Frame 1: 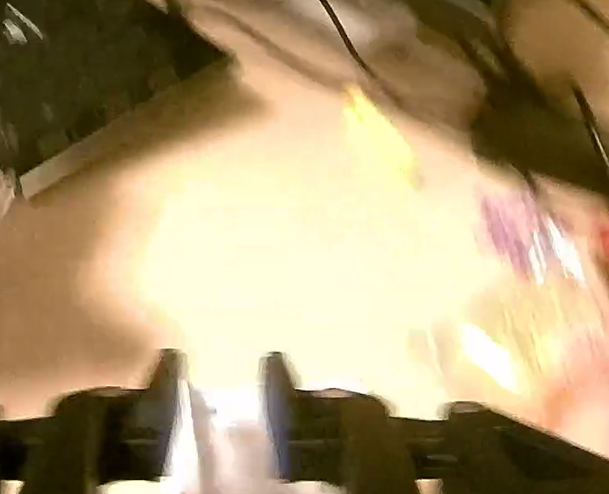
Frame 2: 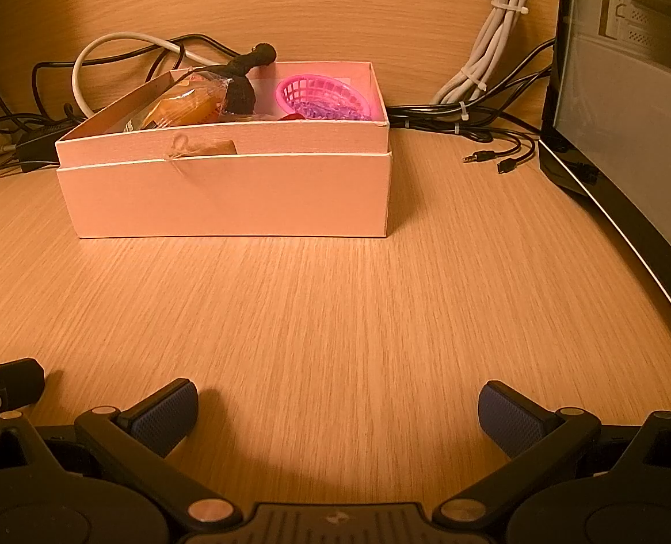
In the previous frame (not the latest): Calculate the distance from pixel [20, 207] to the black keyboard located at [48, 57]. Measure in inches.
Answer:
~3.3 inches
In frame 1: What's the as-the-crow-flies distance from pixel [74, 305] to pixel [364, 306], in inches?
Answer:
~4.9 inches
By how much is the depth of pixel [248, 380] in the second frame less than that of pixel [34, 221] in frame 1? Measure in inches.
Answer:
3.8 inches
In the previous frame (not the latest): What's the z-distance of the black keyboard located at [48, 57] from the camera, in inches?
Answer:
~11.3 inches
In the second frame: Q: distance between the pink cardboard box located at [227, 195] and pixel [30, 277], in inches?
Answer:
~5.3 inches
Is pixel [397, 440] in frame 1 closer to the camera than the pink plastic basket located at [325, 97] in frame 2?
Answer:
yes
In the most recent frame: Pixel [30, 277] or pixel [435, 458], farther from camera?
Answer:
pixel [30, 277]
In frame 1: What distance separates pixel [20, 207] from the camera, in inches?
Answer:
~10.4 inches
